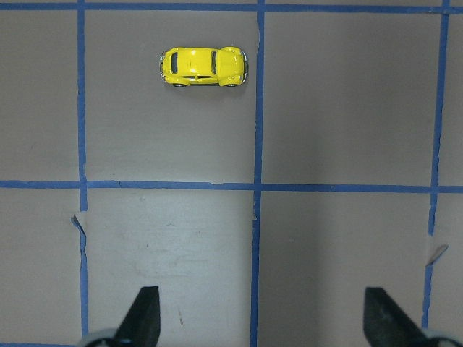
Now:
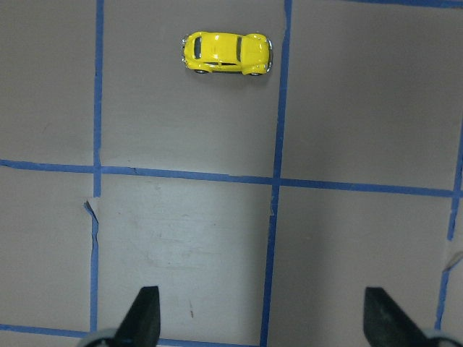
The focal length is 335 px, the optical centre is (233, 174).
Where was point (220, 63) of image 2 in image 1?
[196, 76]
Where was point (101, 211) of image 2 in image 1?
[88, 225]
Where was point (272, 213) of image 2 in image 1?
[255, 218]
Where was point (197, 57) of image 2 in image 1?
[174, 72]
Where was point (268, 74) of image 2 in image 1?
[244, 84]
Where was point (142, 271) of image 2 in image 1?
[131, 282]
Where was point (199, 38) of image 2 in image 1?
[175, 54]
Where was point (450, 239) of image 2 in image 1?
[431, 234]
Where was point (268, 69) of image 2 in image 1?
[243, 80]
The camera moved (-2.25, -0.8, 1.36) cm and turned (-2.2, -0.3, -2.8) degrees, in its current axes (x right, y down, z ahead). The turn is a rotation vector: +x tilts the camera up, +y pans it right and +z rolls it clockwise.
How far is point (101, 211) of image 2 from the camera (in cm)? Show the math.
In image 1: (88, 225)
Lens distortion: small
Corrected for the turn = (88, 225) rotated by (2.2, 0.3, 2.8) degrees = (89, 205)
Parallax in x = 89 − 101 = -12 px
Pixels from centre = 89 − 233 = -144 px
Depth = (focal length × move right − pixels from centre × move ahead) / parallax = (335 × (-2.25) − (-144) × 1.36) / (-12) = (-753.75 − (-195.84)) / (-12) = -557.91 / (-12) = 46.5 cm
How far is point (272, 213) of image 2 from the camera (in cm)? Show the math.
In image 1: (255, 218)
Lens distortion: small
Corrected for the turn = (255, 218) rotated by (2.2, 0.3, 2.8) degrees = (255, 206)
Parallax in x = 255 − 272 = -17 px
Pixels from centre = 255 − 233 = 22 px
Depth = (focal length × move right − pixels from centre × move ahead) / parallax = (335 × (-2.25) − 22 × 1.36) / (-17) = (-753.75 − 29.92) / (-17) = -783.67 / (-17) = 46.1 cm
